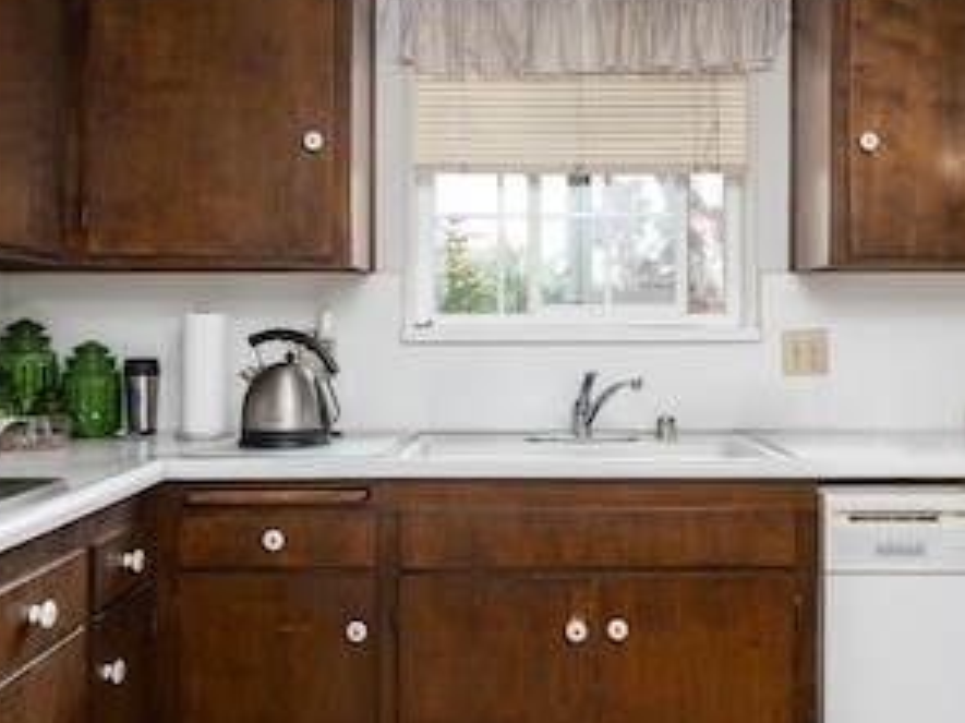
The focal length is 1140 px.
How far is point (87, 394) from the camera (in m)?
2.805
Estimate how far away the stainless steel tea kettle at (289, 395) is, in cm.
251.2
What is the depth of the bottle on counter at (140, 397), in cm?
280.7
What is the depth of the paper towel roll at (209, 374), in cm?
271.1
